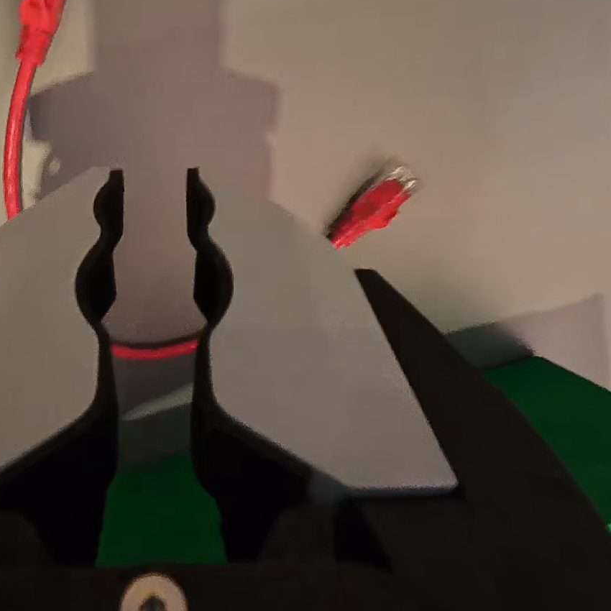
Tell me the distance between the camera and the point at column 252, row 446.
The depth of the point at column 252, row 446 is 0.072 m.
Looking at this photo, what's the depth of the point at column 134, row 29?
The point at column 134, row 29 has a depth from the camera of 0.200 m.
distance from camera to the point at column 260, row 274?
The depth of the point at column 260, row 274 is 0.097 m.
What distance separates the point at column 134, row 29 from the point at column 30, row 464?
The direct distance between the point at column 134, row 29 and the point at column 30, row 464 works out to 0.186 m.
